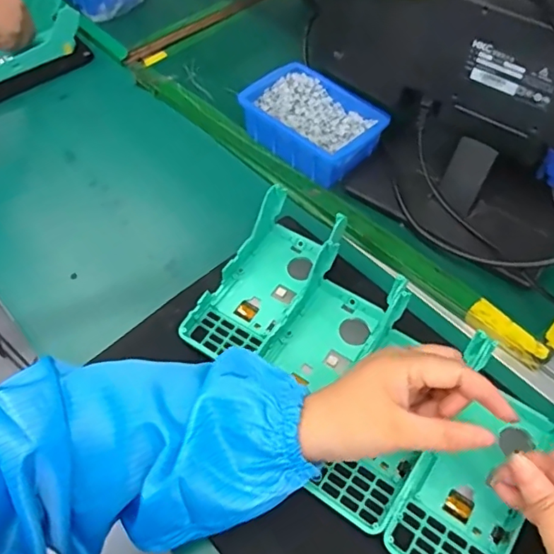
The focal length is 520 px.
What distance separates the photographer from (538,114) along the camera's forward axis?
42.8 centimetres

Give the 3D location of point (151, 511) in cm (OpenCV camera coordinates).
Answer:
(-8.2, 15.3, 34.4)

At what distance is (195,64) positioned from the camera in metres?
0.683

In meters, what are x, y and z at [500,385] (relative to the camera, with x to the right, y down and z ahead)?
(0.181, 0.087, 0.419)

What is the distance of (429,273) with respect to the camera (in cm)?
48.7

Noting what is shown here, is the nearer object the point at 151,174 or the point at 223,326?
the point at 223,326

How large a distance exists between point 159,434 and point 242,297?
6.55 inches

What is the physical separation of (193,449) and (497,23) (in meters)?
0.399

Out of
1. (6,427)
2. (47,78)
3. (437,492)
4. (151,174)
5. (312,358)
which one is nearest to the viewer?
(6,427)

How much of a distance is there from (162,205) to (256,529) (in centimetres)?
58.9

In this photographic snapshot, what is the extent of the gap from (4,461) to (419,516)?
11.11 inches

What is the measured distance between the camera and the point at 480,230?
1.647 feet

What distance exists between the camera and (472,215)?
0.510 meters

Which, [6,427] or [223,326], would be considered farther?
[223,326]

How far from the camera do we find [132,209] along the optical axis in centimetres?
83.9

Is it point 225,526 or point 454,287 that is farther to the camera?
point 454,287

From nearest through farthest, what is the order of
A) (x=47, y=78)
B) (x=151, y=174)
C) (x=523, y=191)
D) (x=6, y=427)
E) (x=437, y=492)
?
(x=6, y=427)
(x=437, y=492)
(x=523, y=191)
(x=47, y=78)
(x=151, y=174)

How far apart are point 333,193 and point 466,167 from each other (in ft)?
0.445

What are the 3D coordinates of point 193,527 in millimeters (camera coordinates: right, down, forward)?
(-56, 169, 355)

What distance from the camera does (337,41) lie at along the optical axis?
1.735ft

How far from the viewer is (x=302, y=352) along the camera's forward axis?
450 mm

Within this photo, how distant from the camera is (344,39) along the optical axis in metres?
0.519

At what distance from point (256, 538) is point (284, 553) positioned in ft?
0.072
